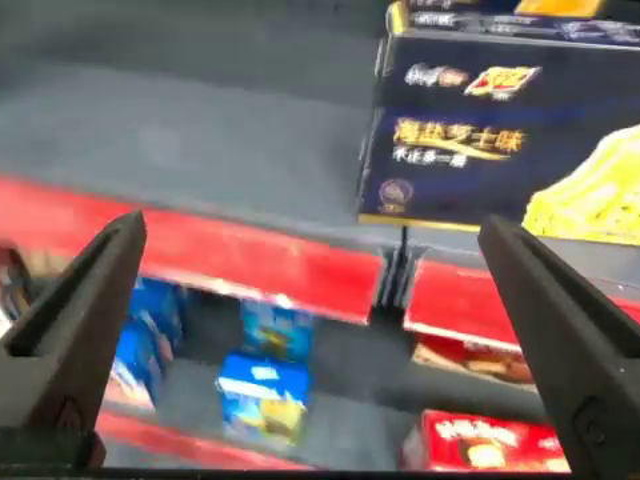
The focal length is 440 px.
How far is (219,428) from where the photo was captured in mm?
538

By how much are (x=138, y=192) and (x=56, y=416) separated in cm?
20.1

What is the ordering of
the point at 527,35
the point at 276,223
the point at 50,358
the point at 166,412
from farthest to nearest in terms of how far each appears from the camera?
1. the point at 166,412
2. the point at 276,223
3. the point at 527,35
4. the point at 50,358

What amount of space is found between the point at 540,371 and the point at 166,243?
0.671 feet

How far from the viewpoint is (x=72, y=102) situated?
312mm

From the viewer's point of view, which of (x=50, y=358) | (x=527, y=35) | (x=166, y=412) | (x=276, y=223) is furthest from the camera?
(x=166, y=412)

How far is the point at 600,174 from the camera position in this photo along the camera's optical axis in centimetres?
21.8

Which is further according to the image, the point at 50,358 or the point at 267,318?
the point at 267,318

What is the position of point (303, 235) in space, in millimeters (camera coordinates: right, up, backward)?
(-10, 3, -246)

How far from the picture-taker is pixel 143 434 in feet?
1.807

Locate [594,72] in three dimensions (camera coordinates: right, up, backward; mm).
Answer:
(108, 66, -182)

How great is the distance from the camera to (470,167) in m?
0.220

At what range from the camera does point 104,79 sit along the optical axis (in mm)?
339

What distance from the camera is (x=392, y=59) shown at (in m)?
0.183

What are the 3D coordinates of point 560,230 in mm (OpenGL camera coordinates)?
(128, 5, -247)

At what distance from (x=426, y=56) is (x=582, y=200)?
11.5 cm

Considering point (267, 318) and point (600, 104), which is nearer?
point (600, 104)

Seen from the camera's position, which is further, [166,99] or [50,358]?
[166,99]

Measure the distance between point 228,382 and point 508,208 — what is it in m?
0.339

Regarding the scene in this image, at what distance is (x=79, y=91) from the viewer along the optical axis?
32.3cm

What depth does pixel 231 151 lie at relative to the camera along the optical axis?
0.287 meters

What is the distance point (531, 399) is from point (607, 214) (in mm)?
455

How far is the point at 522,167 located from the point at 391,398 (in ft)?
1.480
